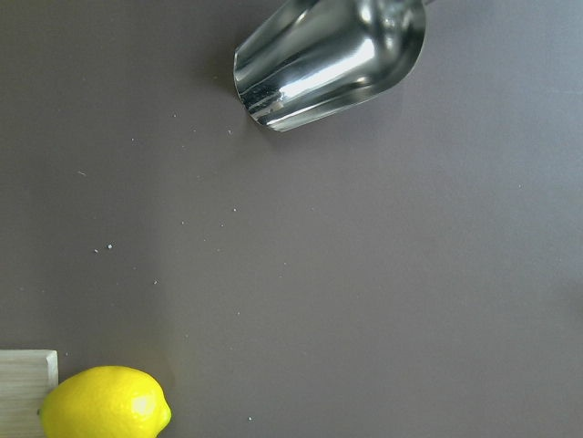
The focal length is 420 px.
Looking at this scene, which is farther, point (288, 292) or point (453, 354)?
point (453, 354)

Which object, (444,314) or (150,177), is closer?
(150,177)

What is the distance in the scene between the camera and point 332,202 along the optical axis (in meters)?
0.356

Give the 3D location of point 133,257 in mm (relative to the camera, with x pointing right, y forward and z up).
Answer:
(-129, 340, -32)

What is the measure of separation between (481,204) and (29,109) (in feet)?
1.240

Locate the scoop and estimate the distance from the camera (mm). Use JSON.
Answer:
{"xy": [328, 55], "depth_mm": 319}

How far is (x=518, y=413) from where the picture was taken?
398mm

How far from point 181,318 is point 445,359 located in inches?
9.38

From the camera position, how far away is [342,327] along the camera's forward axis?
36.8 centimetres

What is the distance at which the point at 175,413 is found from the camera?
0.357m

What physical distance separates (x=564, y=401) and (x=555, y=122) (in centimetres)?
26.4

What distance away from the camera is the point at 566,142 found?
0.377 meters

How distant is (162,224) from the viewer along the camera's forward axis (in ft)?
1.117

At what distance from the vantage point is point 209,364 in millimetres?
357

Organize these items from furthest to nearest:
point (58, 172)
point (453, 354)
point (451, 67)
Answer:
point (453, 354) > point (451, 67) > point (58, 172)

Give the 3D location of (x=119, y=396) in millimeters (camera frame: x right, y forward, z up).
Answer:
(-124, 302, -128)

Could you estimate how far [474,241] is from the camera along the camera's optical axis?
37.5cm

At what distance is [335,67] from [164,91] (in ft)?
0.442
